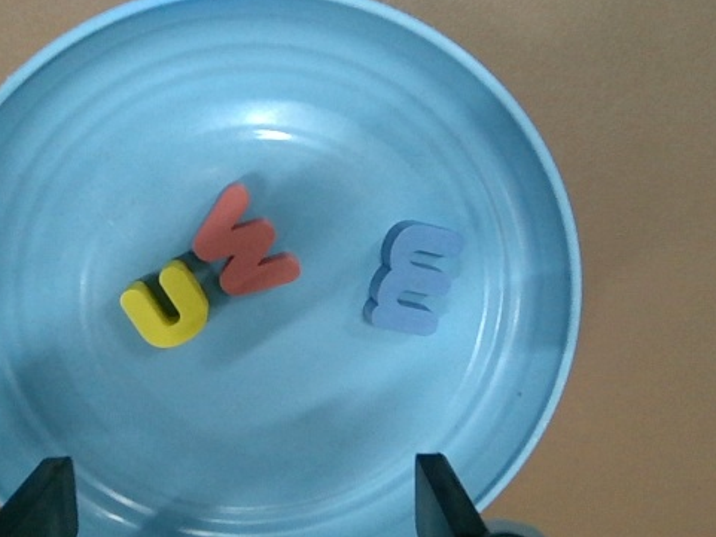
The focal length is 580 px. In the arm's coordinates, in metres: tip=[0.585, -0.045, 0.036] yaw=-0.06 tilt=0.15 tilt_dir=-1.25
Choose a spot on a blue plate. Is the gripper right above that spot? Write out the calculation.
Blue plate: at (29, 191)
Going straight down, the gripper lands at: (246, 401)
Gap right in the picture: about -0.063 m
Gap up in the picture: about 0.074 m
Picture right, in the arm's axes = (cos(yaw), sin(yaw)) = (cos(-0.06), sin(-0.06)) = (0.998, -0.060)
Picture up, in the arm's axes = (-sin(yaw), cos(yaw)) = (0.060, 0.998)
Move = gap right * picture right + gap up * picture up = -0.063 * (0.998, -0.060) + 0.074 * (0.060, 0.998) = (-0.058, 0.078) m
Goal = tip + move = (0.585, -0.045) + (-0.058, 0.078) = (0.527, 0.033) m
Distance to move = sqrt((-0.058)^2 + 0.078^2) = 0.097 m
Lined up (within 0.02 m)? 0.097 >= 0.02, so no
